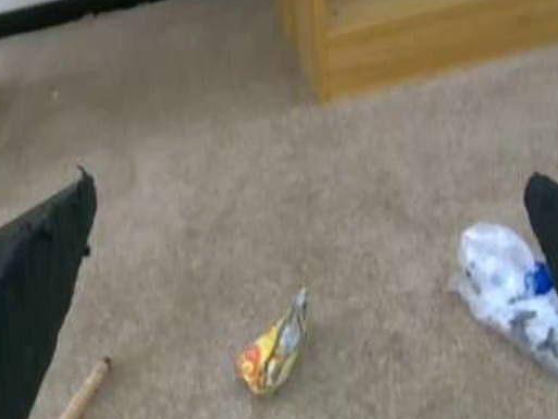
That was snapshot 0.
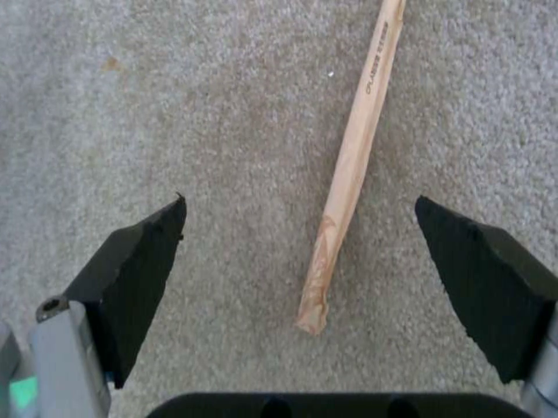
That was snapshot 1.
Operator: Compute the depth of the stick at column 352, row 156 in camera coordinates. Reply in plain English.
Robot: Around 157mm.
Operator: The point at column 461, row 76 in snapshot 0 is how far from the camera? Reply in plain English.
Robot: It's about 893mm away.
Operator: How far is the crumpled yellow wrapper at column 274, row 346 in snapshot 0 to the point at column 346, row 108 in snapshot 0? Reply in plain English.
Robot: I'd say 422mm.
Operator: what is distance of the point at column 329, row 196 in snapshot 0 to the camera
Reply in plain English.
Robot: 714mm from the camera.
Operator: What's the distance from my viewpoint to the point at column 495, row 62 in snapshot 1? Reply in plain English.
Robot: 166mm from the camera.
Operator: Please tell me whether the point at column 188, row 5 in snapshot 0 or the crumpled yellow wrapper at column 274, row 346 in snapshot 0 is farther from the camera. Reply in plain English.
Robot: The point at column 188, row 5 in snapshot 0 is further.
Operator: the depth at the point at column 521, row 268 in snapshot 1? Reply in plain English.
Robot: Close to 76mm.
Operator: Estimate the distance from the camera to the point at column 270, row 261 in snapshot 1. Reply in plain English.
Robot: I'd estimate 175mm.
